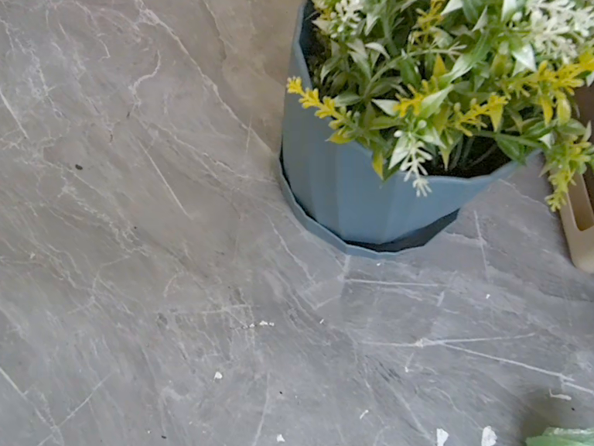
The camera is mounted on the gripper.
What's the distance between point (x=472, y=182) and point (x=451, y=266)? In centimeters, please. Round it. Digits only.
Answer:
14
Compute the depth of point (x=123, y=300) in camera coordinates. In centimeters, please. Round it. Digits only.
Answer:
31
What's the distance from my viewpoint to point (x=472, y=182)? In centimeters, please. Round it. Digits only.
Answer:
25
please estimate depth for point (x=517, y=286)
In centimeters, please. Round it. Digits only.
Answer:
38
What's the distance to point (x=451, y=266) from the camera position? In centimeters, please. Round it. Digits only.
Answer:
37
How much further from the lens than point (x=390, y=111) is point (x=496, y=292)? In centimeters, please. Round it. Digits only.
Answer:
16
